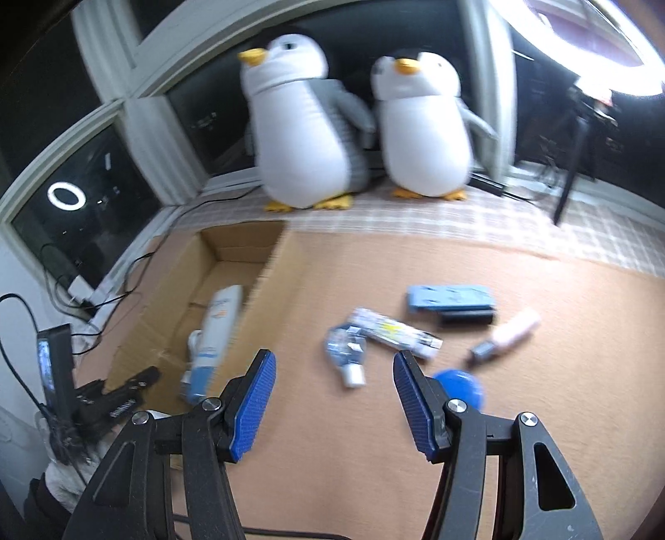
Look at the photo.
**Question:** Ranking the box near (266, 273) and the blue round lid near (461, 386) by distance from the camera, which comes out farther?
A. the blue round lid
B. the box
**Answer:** B

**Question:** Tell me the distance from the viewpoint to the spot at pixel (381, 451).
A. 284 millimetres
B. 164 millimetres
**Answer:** B

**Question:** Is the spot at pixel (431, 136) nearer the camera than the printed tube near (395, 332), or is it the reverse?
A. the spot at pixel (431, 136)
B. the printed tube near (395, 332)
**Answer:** B

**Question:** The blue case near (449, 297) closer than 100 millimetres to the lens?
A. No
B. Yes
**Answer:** A

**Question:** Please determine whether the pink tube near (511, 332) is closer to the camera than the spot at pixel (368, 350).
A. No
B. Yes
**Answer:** B

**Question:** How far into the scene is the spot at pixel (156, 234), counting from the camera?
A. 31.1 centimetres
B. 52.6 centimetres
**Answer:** B

